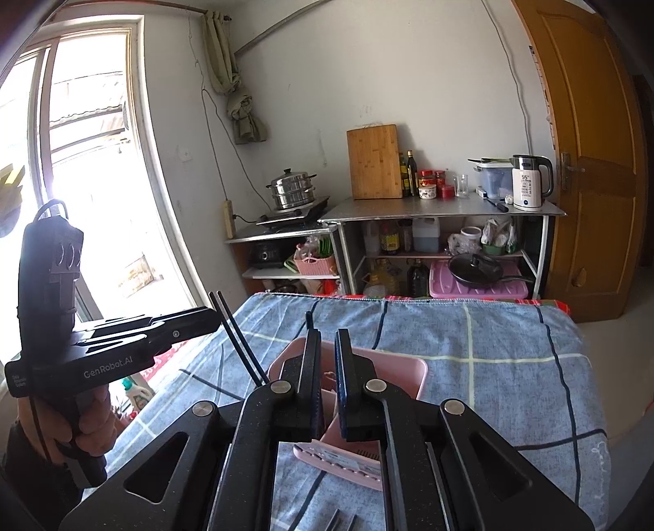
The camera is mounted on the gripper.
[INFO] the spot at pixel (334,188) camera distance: 156.6cm
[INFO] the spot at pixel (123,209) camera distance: 243.8cm
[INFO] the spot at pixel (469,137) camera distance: 108.6cm
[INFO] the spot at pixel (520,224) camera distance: 111.1cm
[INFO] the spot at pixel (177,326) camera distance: 14.8cm
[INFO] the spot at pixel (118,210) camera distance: 234.6cm
